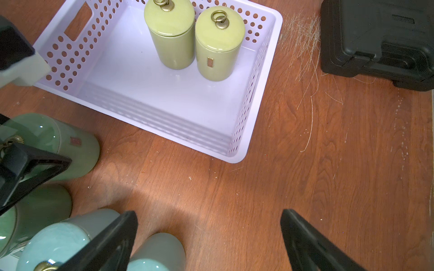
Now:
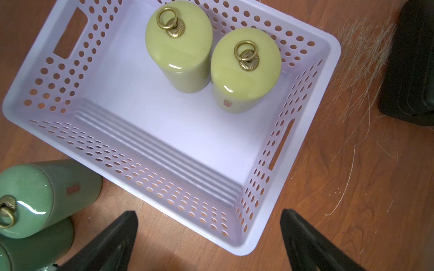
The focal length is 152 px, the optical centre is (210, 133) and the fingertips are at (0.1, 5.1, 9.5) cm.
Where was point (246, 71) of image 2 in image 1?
[221, 29]
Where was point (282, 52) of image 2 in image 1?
[246, 30]
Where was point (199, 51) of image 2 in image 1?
[186, 21]
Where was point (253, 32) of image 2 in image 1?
[222, 7]
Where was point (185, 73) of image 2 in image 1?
[175, 40]
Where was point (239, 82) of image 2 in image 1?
[217, 38]
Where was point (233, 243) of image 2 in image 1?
[228, 155]
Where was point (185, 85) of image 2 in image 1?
[175, 55]
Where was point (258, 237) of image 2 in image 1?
[246, 147]
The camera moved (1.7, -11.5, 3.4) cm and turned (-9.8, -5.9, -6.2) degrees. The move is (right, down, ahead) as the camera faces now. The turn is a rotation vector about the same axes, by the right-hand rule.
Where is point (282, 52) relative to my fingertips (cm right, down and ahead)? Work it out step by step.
In image 1: (246, 30)
Lens distortion: small, but non-square pixels can throw off triangulation
Depth by eye: about 22.0 cm
Right of the camera: about 10.5 cm
Down from the camera: about -10.9 cm
Offset = (right, down, depth) - fingertips = (10.5, -10.9, 22.0) - (0.1, 5.1, 9.5) = (10.4, -16.0, 12.5) cm
Between the fingers? no
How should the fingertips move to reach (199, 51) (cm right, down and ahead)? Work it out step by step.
In image 1: (186, 21)
Lens distortion: small, but non-square pixels can throw off triangulation
Depth by eye: about 17.2 cm
Right of the camera: about -1.2 cm
Down from the camera: about -8.7 cm
Offset = (right, down, depth) - fingertips = (-1.2, -8.7, 17.2) - (0.1, 5.1, 9.5) = (-1.3, -13.8, 7.7) cm
Between the fingers? no
